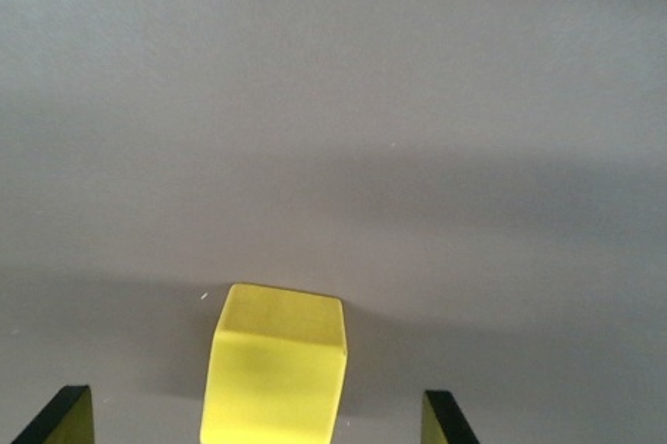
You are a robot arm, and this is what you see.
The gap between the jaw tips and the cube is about 1.7 inches.
